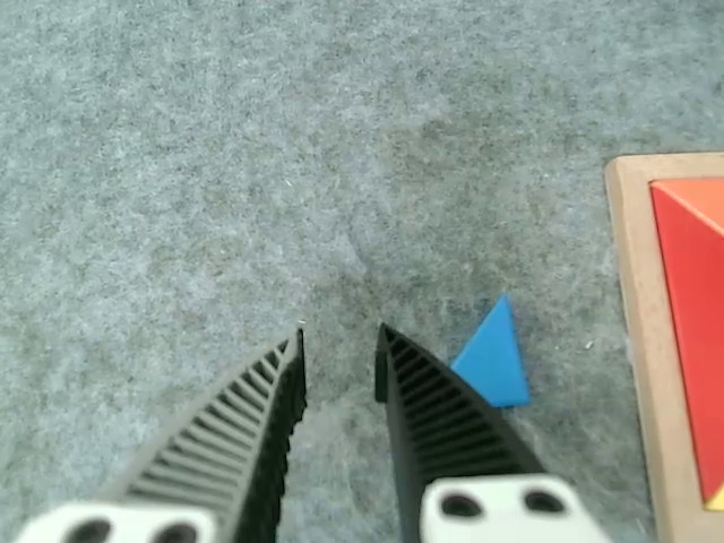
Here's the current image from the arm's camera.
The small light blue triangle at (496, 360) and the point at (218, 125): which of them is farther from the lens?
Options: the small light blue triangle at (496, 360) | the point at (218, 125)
the point at (218, 125)
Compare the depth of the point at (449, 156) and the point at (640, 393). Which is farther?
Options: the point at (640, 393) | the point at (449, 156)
the point at (449, 156)
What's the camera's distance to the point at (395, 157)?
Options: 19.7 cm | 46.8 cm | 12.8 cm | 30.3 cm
19.7 cm
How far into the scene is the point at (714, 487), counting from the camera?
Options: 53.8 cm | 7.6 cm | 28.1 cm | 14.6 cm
14.6 cm
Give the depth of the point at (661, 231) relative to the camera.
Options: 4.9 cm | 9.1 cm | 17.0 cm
17.0 cm
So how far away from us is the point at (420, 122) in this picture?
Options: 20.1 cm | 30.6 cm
20.1 cm
